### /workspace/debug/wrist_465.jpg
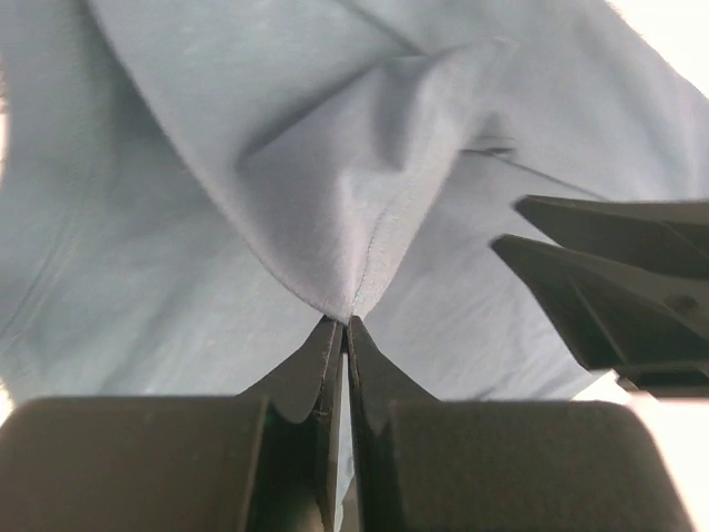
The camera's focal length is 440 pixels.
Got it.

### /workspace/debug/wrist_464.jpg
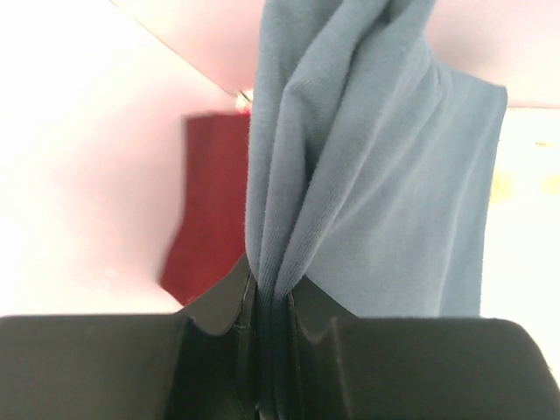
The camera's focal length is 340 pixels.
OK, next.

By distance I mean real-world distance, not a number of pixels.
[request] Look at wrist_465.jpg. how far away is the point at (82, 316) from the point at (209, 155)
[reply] 9.7 cm
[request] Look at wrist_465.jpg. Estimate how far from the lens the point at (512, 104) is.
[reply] 25.9 cm
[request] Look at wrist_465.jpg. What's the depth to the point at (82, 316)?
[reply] 20.0 cm
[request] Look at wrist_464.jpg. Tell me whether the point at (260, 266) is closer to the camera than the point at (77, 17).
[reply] Yes
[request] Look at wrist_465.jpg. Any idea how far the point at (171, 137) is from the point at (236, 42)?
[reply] 4.7 cm
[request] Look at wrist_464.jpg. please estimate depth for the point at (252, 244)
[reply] 9.8 cm
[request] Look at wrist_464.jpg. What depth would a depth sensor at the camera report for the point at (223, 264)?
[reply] 33.9 cm
